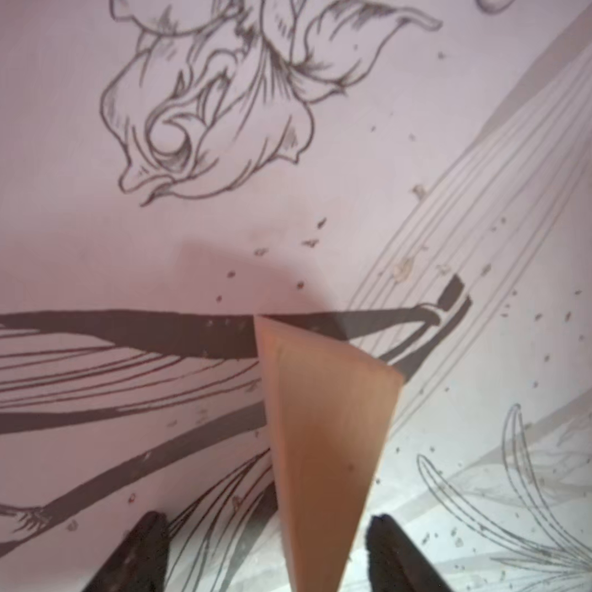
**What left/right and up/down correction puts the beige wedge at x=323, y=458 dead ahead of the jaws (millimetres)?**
10 mm right, 36 mm up

